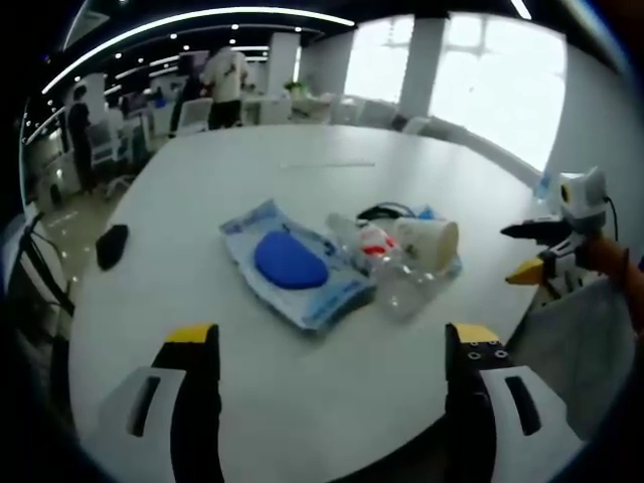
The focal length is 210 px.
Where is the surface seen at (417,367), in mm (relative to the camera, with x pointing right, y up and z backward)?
(91, -139, -181)

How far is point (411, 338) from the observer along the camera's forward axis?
0.686 ft

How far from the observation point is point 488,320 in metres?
0.230

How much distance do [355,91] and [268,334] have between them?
177.37 inches

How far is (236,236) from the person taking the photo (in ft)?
0.935

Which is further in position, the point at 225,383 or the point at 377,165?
the point at 377,165

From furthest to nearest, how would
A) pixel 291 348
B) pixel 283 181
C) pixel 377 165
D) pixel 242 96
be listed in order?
pixel 242 96, pixel 377 165, pixel 283 181, pixel 291 348

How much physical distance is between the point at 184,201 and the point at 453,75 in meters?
3.090

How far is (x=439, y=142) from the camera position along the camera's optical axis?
1392 mm

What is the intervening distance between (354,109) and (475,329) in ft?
10.366

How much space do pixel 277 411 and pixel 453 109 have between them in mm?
3053

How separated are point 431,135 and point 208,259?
2.972 m

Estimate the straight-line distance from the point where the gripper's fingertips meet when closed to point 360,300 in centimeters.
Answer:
12.9

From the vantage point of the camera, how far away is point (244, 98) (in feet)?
7.037

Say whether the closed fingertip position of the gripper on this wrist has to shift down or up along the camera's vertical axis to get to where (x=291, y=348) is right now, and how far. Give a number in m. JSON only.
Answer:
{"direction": "down", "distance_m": 0.061}

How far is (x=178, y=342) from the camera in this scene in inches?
2.77

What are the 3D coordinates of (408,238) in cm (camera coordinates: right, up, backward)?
(9.7, -0.4, -25.7)

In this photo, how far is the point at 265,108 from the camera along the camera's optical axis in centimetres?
254.6

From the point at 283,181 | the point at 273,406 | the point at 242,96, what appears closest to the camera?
the point at 273,406

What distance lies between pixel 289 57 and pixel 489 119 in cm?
480.1

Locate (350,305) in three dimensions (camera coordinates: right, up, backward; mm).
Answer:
(23, -81, -238)

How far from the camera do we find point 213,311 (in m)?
0.201

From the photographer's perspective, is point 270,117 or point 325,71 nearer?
point 270,117

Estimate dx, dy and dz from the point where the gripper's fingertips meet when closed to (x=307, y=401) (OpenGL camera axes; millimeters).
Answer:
(-18, -97, -22)

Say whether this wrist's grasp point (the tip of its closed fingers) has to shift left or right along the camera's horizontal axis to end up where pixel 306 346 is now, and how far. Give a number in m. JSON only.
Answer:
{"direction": "left", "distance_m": 0.022}

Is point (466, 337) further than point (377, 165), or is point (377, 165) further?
point (377, 165)

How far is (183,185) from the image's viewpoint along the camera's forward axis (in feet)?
1.319
